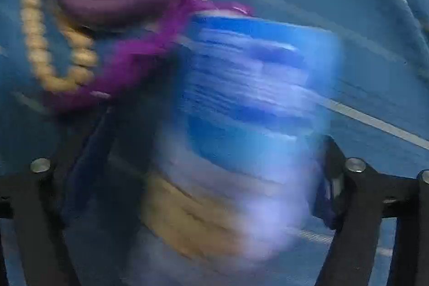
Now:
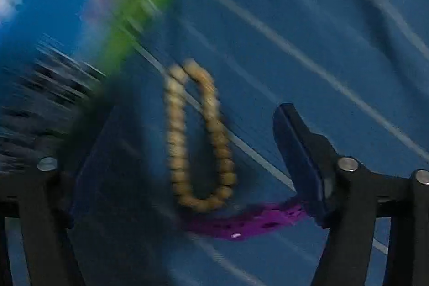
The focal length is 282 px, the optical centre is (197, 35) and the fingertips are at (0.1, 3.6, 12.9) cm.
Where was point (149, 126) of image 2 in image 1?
[6, 12]
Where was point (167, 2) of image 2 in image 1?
out of view
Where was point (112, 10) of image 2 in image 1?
out of view
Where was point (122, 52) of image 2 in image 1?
out of view
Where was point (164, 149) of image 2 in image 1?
[21, 29]
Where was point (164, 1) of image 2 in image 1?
out of view
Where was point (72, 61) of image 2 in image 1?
out of view
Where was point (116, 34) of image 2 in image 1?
out of view
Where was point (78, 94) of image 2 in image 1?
out of view
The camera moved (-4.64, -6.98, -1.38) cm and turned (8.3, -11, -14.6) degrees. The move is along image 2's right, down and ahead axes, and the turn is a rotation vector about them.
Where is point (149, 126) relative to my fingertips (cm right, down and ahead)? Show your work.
In image 1: (6, 12)
Lens distortion: too large to triangulate
Depth by eye ≈ 16.8 cm
Right of the camera ≈ -3.0 cm
Down from the camera ≈ 5.7 cm
From the fingertips = (right, down, depth) − fingertips = (-3.0, 5.7, 16.8) − (0.1, 3.6, 12.9) = (-3.1, 2.1, 3.9) cm
Is that point where the fingertips would close? no
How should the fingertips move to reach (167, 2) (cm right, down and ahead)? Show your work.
In image 1: out of view, so can't triangulate
Depth by eye ≈ 19.4 cm
Right of the camera = (x − centre x) × depth / focal length = (167 − 197) × 19.4 / 282 = -2.1 cm
Down from the camera = (y − centre y) × depth / focal length = (2 − 35) × 19.4 / 282 = -2.3 cm
From the fingertips = (right, down, depth) − fingertips = (-2.1, -2.3, 19.4) − (0.1, 3.6, 12.9) = (-2.2, -5.9, 6.5) cm
Is that point where the fingertips would close? no
